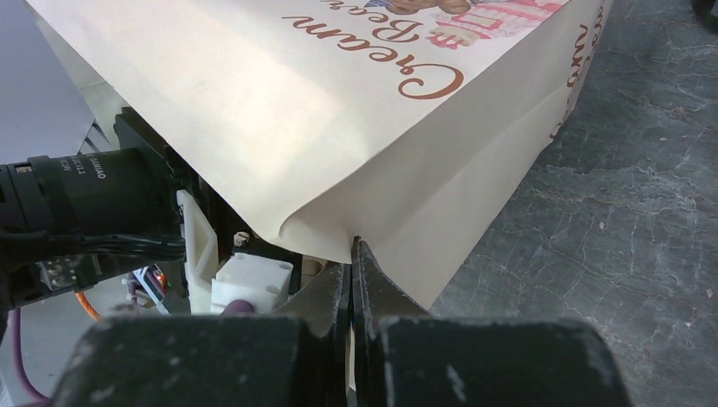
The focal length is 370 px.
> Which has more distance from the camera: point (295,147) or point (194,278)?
Point (194,278)
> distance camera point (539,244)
29.5 cm
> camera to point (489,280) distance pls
30.8 cm
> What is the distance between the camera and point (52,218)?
13.6 cm
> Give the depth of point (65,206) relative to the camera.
14.0 cm
